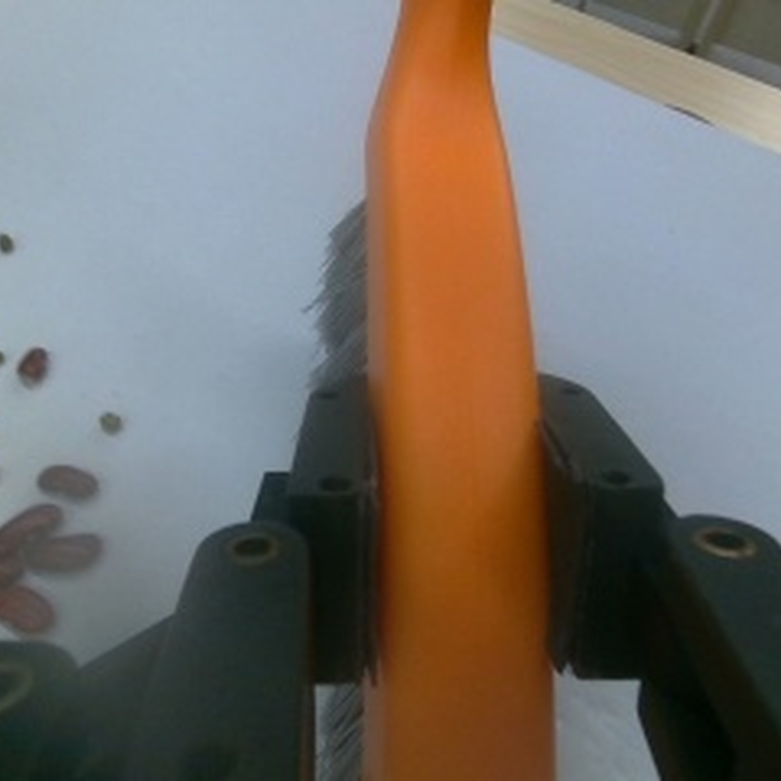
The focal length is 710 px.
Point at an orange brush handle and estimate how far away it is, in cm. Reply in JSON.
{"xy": [460, 698], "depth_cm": 7.7}
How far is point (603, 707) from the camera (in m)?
0.158
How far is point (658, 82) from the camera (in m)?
0.363
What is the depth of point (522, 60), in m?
0.325
